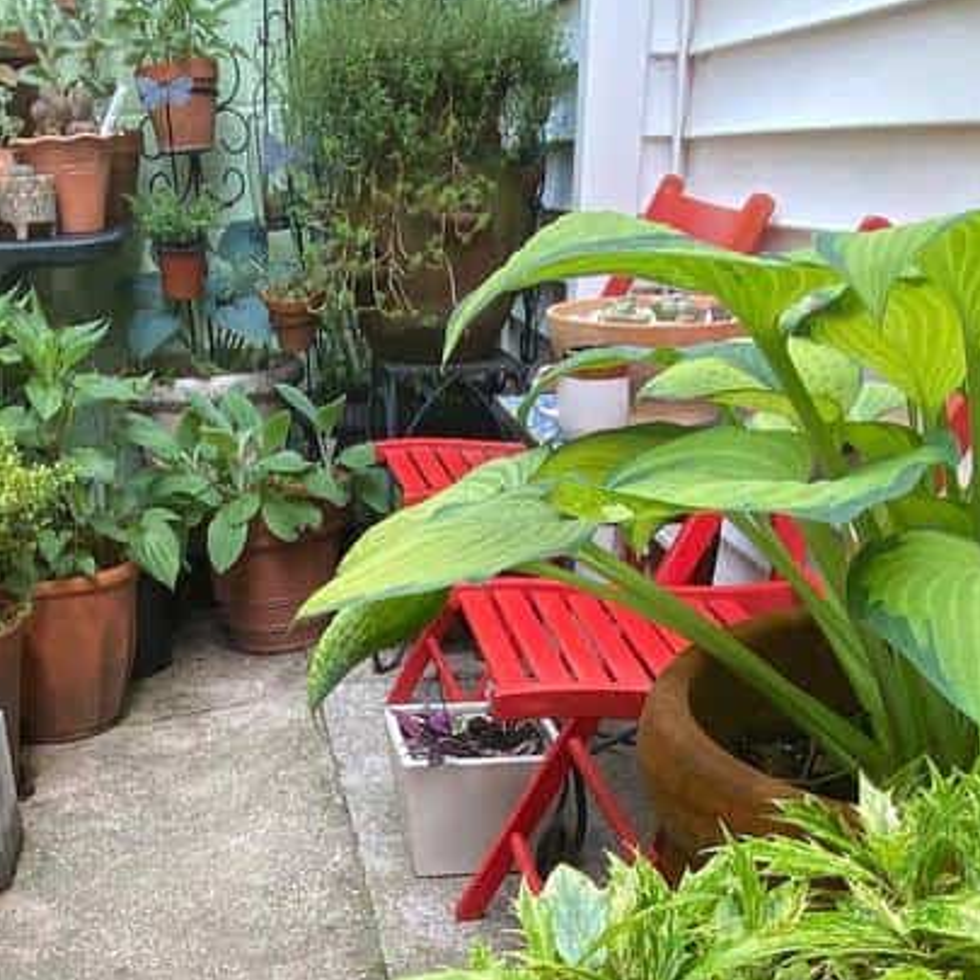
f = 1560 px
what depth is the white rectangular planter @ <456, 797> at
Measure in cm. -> ~172 cm.
